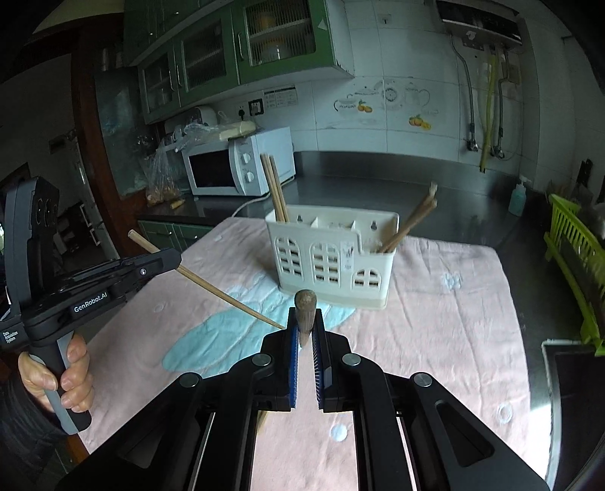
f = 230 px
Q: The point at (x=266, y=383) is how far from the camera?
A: 2.8 inches
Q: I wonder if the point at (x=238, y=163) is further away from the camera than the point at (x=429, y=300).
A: yes
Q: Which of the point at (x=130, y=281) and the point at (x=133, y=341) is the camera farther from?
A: the point at (x=133, y=341)
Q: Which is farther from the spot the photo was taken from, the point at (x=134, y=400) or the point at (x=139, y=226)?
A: the point at (x=139, y=226)
